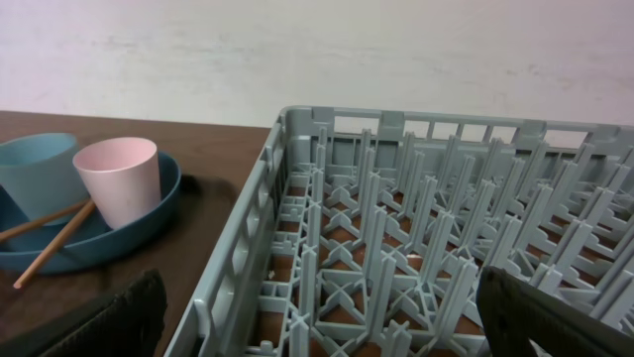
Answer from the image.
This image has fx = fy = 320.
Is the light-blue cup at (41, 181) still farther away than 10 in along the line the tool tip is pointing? no
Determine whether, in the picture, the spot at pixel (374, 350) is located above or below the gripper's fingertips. In the picture, the spot at pixel (374, 350) is below the gripper's fingertips.
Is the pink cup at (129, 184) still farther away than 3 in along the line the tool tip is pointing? yes
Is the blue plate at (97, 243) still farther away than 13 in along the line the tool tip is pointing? no
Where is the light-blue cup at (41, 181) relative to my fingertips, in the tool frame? The gripper should go 26.9 cm left, 6.3 cm down and 20.8 cm forward.
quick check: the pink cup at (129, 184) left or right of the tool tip Left, that's it.
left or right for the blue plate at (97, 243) It's left for the blue plate at (97, 243).
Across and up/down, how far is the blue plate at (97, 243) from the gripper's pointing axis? In the tool frame, pointing the fingers straight at the blue plate at (97, 243) calls for a shift of 19.0 cm left and 9.8 cm down.
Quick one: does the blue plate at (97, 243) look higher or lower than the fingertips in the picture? The blue plate at (97, 243) is higher in the picture.
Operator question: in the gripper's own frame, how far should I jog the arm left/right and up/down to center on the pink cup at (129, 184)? The sideways and vertical offset from the gripper's axis to the pink cup at (129, 184) is 18.0 cm left and 6.4 cm down.
